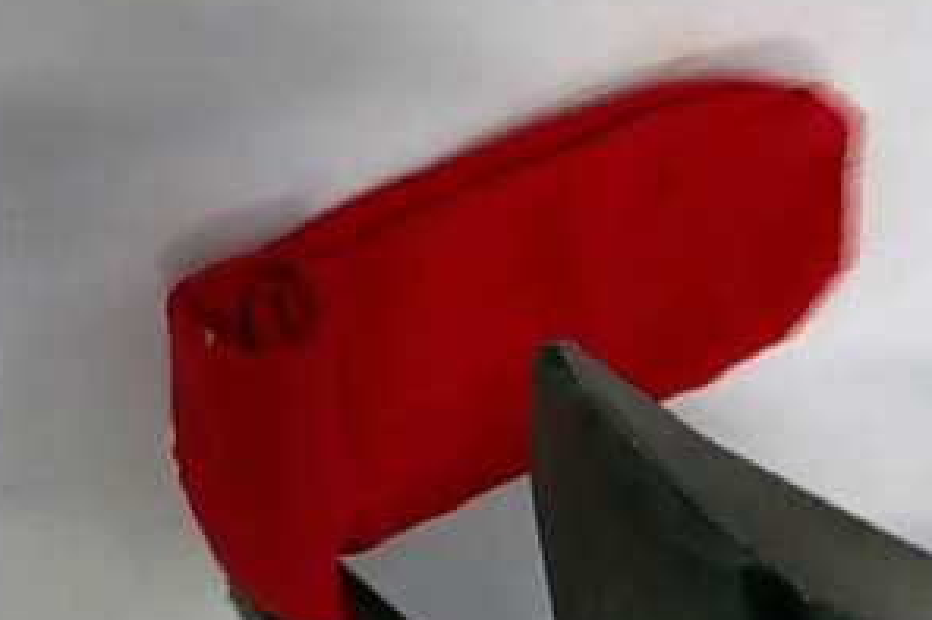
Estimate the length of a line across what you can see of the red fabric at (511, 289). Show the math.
Real size ~ 16.8 cm
Edges: (192, 506), (807, 89)
Apparent size = sqrt((807 - 192)**2 + (506 - 89)**2) = 743 px
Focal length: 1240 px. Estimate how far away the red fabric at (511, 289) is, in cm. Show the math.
Depth = focal length * real size / apparent size = 1240 * 16.8 / 743 = 28.0 cm
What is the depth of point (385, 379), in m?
0.265
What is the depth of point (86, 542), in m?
0.257
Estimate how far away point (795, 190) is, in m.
0.291
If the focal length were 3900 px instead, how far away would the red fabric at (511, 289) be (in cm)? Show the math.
Depth = focal length * real size / apparent size = 3900 * 16.8 / 743 = 88.2 cm
